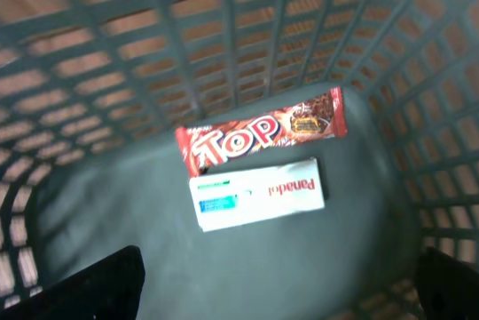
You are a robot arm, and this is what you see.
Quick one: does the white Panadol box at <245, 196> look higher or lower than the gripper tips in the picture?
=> Higher.
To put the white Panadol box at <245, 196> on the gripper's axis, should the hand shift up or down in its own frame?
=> Down.
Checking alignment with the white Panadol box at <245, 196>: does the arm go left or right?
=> Left.
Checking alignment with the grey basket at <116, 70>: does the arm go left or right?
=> Left.
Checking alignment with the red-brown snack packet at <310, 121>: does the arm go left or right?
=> Right.
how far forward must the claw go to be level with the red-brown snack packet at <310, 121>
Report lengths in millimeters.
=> Around 225 millimeters.
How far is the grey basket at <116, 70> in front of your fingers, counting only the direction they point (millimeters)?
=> Around 117 millimeters.
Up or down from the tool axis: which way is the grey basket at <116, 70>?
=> Up.
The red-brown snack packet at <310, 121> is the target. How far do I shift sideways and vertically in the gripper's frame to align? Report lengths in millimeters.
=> Right: 33 millimeters, then down: 27 millimeters.
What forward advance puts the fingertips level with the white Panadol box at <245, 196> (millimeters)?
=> Around 162 millimeters.
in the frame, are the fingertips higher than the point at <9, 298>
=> Yes.
